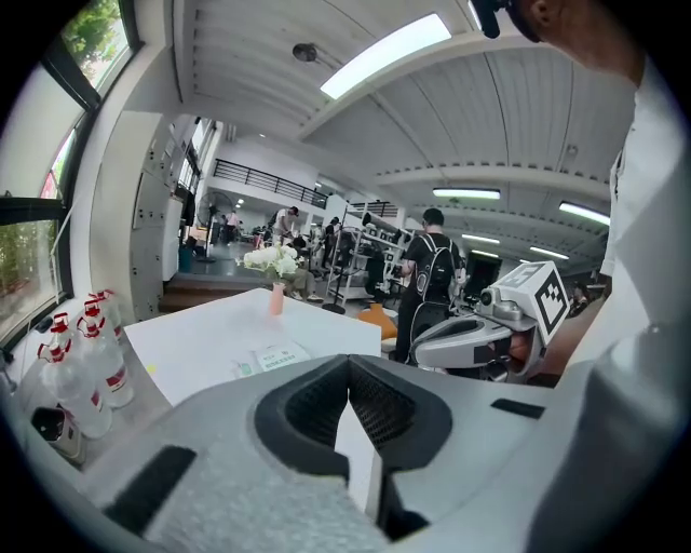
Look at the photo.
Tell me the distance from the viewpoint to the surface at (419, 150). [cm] 213.4
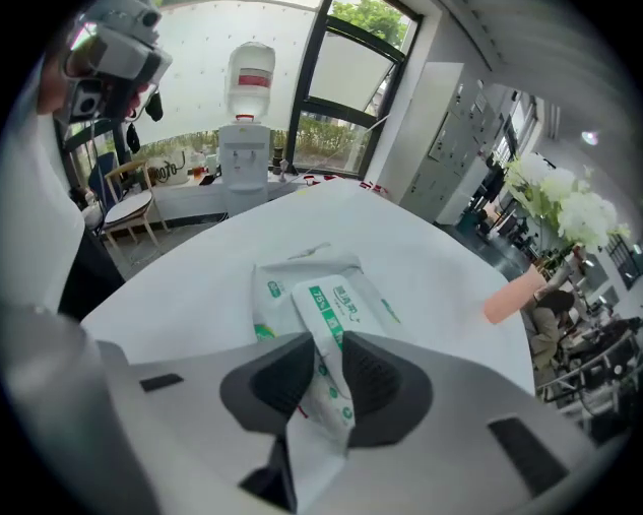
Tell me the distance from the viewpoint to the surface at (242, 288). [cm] 16.7
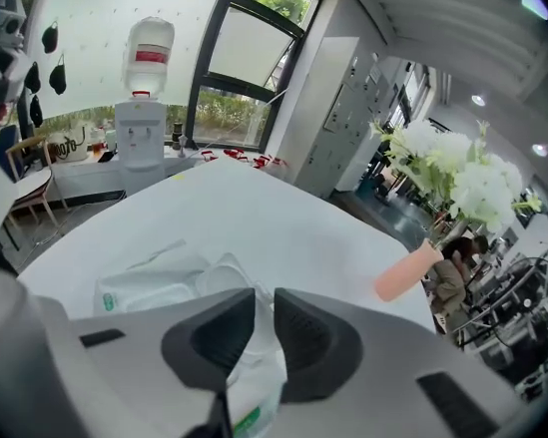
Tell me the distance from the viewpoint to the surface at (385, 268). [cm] 33.0
